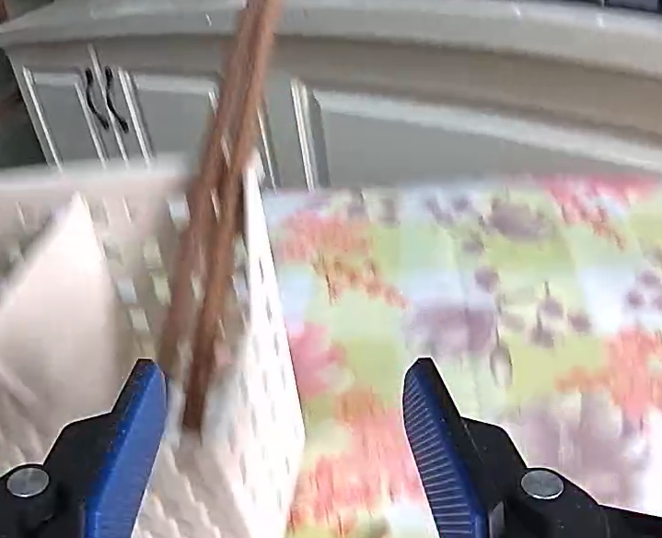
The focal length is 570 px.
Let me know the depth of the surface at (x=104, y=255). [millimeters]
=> 209
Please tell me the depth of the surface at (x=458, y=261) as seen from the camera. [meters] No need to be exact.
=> 0.36
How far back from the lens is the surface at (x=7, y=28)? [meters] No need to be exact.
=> 1.02
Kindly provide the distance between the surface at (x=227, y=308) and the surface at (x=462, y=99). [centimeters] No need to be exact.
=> 51
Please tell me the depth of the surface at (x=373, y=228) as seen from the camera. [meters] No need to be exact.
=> 0.40
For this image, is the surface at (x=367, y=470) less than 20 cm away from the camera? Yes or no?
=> no
